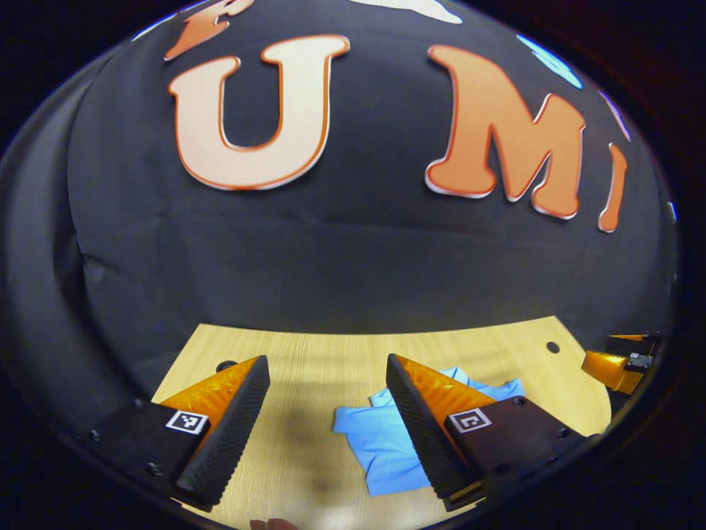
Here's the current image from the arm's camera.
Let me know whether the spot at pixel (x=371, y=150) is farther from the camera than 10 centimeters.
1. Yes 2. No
1
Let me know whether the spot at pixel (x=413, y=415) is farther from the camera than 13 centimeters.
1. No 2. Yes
1
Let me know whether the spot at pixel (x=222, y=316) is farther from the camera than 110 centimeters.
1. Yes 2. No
2
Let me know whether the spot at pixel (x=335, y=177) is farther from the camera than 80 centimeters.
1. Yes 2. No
2
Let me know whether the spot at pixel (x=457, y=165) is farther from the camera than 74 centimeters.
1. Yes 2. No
2
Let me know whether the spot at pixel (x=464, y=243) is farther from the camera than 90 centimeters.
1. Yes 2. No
2
